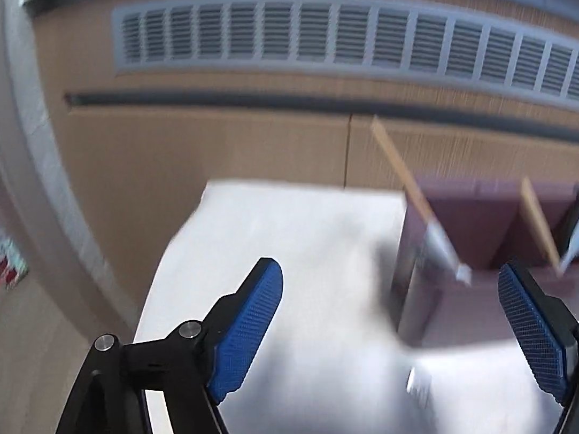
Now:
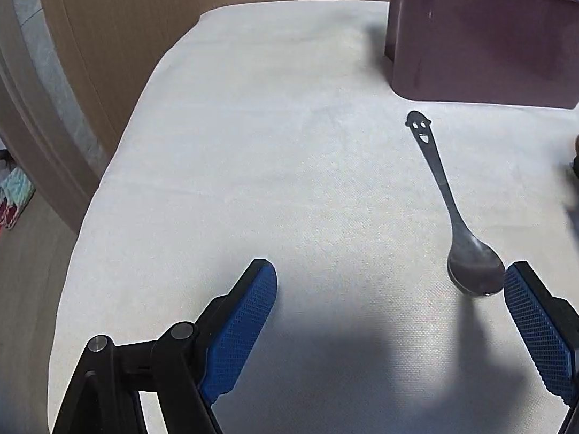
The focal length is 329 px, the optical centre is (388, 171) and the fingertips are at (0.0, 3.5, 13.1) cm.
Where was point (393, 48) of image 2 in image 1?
[402, 294]
